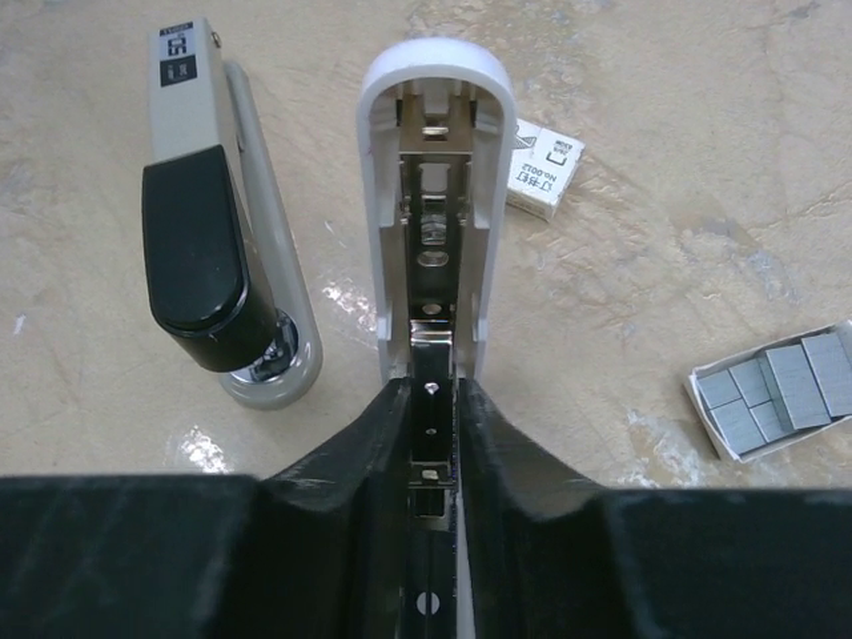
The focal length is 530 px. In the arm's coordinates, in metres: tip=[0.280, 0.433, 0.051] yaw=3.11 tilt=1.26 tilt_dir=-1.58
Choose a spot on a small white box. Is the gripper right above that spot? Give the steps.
Small white box: at (546, 159)
Where the gripper would land: (431, 390)
Gap right in the image ≈ 0.041 m
Gap up in the image ≈ 0.090 m
Image right, in the arm's axes = (cos(yaw), sin(yaw)) = (cos(3.11), sin(3.11)) = (-1.000, 0.032)
Image up, in the arm's axes = (-sin(yaw), cos(yaw)) = (-0.032, -1.000)
Move = gap right × image right + gap up × image up = 0.041 × (-1.000, 0.032) + 0.090 × (-0.032, -1.000) = (-0.044, -0.089) m
New position = tip + move = (0.280, 0.433) + (-0.044, -0.089) = (0.236, 0.344) m
Length of the move = √((-0.044)² + (-0.089)²) = 0.099 m
Lined up (within 0.02 m)? 0.099 ≥ 0.02, so no
